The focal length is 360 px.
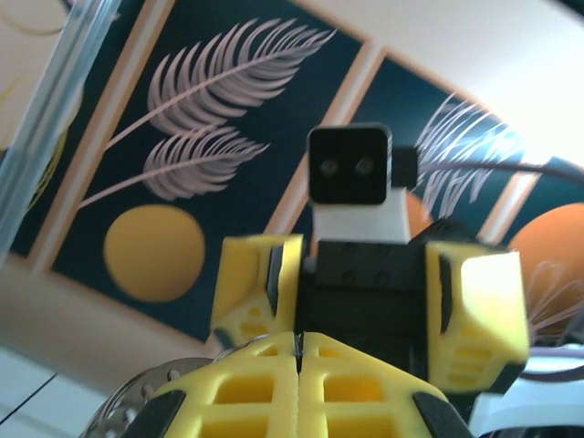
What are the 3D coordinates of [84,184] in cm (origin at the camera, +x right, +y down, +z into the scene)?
(-35.9, -6.3, 62.5)

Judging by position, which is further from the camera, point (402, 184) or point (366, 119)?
point (366, 119)

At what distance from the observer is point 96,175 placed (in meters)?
0.624

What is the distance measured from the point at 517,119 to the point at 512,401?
0.524 m

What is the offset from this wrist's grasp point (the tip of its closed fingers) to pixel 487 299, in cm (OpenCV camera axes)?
(5.4, -1.2, 0.7)

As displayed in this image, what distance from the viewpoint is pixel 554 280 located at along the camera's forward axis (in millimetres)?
672

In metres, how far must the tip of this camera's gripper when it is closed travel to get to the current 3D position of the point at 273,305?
0.021

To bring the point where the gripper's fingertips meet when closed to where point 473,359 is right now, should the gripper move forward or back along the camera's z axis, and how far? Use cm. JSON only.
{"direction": "forward", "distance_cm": 1.8}

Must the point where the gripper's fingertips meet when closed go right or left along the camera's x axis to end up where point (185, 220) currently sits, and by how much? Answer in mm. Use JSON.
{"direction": "left", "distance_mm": 187}

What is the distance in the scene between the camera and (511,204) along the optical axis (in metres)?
0.651

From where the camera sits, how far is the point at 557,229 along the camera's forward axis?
2.164 feet

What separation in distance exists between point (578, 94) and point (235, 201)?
0.632 meters

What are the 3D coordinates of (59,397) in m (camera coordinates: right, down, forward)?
(-0.349, 0.267, 0.541)

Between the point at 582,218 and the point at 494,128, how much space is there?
24.1cm

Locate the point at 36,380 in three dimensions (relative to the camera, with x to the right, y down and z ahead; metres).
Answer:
(-0.391, 0.244, 0.549)

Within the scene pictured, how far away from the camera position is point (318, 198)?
0.194m

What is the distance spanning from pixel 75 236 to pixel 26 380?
23.4cm

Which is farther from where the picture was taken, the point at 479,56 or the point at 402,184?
the point at 479,56

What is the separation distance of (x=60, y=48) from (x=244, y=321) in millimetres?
640

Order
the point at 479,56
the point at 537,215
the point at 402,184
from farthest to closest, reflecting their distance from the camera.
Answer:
the point at 537,215, the point at 479,56, the point at 402,184

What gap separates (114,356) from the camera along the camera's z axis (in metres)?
0.663

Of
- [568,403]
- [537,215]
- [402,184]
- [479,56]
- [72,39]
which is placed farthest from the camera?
[537,215]

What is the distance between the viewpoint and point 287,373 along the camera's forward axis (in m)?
0.070

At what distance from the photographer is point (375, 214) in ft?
0.631

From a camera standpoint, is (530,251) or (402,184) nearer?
(402,184)

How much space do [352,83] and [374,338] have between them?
53.9 centimetres

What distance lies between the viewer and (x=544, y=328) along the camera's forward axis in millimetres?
684
